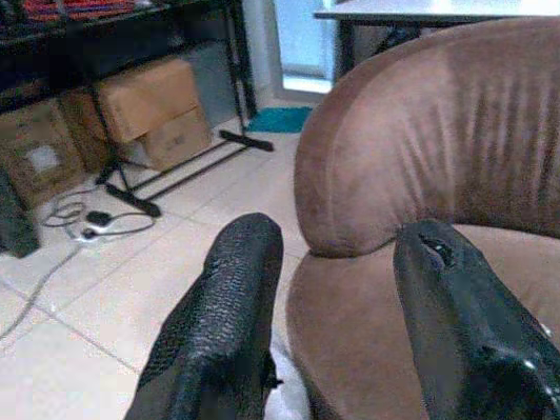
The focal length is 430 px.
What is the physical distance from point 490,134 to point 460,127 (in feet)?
0.176

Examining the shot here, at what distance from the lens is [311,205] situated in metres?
0.745

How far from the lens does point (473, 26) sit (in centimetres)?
80.1

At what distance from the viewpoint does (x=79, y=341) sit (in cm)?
120.9

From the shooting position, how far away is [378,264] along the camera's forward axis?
75.8cm

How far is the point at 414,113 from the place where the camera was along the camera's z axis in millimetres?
765

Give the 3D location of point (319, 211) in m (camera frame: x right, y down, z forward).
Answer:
(0.069, 0.002, 0.741)

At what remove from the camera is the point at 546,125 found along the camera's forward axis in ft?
2.364

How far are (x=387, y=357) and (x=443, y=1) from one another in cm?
91.1

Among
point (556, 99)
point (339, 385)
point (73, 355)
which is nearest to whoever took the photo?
point (339, 385)

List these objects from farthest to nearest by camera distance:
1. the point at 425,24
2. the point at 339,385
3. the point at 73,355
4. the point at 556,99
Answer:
the point at 73,355, the point at 425,24, the point at 556,99, the point at 339,385

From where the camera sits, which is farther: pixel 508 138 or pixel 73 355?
pixel 73 355

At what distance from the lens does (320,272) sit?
2.531 feet

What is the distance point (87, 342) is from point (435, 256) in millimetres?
1306

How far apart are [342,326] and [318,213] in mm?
200

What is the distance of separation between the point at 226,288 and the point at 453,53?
2.767ft

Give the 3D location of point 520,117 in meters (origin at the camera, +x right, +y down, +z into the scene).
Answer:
(0.432, -0.167, 0.737)

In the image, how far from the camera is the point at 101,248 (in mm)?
1552

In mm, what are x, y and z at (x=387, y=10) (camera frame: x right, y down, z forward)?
(264, -489, 1020)

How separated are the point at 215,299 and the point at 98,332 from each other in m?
1.306

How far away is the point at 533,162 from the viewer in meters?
0.740

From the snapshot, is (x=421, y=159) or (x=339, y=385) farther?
(x=421, y=159)

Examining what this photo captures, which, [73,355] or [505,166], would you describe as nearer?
[505,166]
